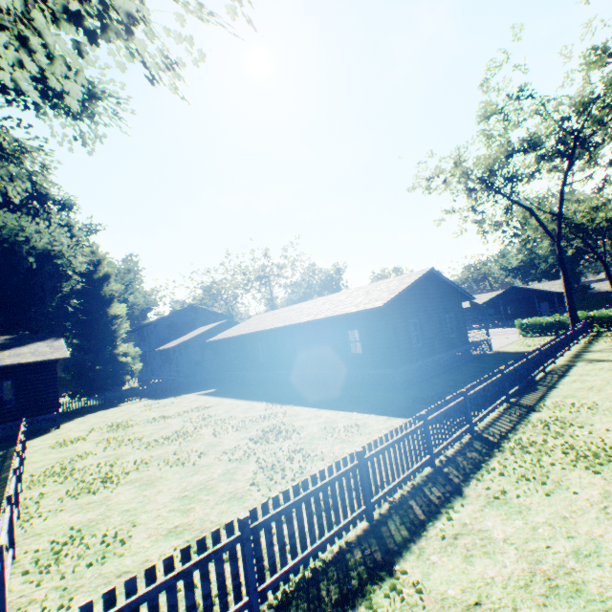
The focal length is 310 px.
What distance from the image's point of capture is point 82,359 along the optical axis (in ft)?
195

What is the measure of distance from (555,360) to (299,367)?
612 inches

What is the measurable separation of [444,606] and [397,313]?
14.4m

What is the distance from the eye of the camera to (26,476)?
440 inches

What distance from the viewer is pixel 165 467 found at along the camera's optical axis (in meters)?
10.0

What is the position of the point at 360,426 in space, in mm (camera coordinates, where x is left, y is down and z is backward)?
(-1953, 4373, -11062)

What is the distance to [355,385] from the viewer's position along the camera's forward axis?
735 inches

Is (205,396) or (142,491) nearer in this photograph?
(142,491)

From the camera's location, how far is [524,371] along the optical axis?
1342 cm

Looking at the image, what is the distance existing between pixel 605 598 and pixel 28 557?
9.58 m

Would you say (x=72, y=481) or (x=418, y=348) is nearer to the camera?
(x=72, y=481)

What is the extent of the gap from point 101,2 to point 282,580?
1189cm

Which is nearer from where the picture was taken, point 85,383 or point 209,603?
point 209,603

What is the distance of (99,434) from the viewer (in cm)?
1625

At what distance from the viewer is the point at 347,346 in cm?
1888

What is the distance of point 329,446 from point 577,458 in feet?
20.1

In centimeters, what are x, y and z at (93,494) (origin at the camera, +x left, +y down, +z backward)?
(605, 537, -870)

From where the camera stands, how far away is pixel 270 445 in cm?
1066

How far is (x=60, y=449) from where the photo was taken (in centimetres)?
1428

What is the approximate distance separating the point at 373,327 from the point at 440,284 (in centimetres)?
760

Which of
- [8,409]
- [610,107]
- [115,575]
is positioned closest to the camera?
[115,575]

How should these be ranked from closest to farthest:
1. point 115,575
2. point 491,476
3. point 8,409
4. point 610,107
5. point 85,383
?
point 115,575 → point 491,476 → point 8,409 → point 610,107 → point 85,383

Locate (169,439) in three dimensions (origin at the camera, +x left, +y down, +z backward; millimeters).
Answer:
(5859, 5735, -13156)
